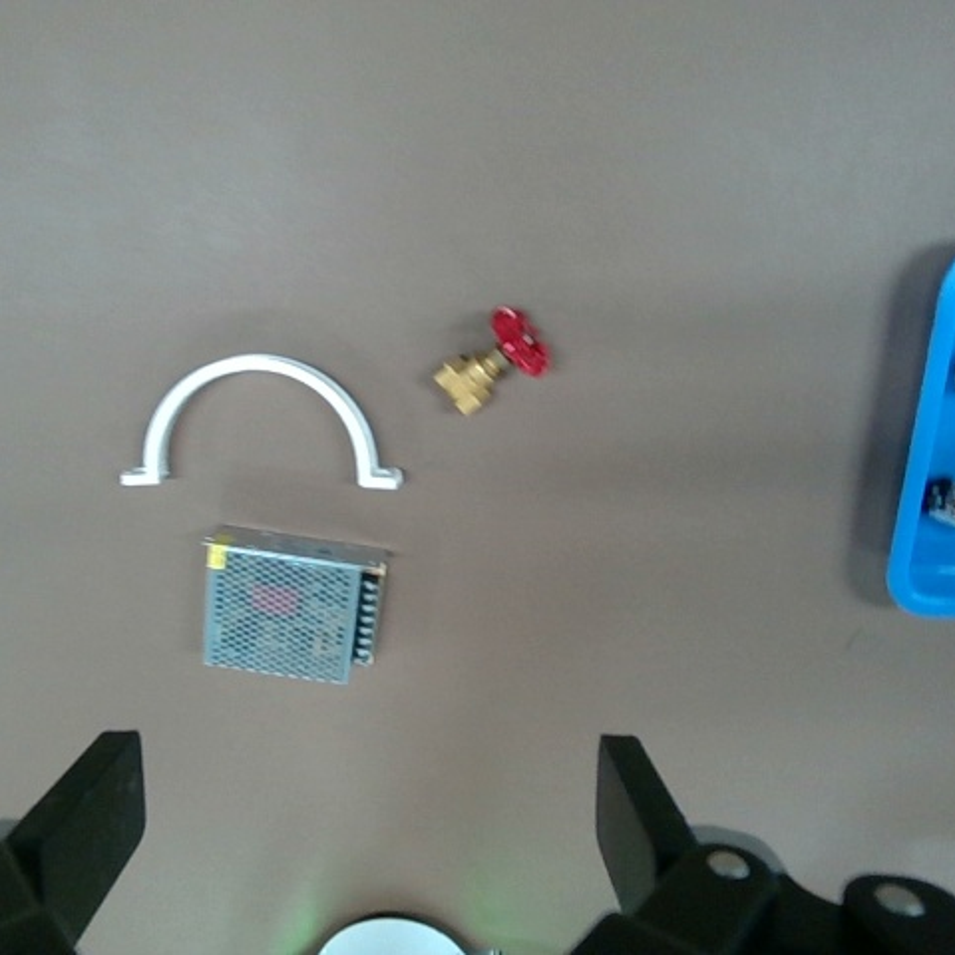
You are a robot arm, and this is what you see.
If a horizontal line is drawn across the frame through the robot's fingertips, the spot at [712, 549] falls above it.
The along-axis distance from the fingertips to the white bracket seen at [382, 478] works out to 38.5 centimeters.
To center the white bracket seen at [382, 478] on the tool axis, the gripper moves 1.5 centimeters to the left and 3.4 centimeters up.
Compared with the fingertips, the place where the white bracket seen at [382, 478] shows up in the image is higher.
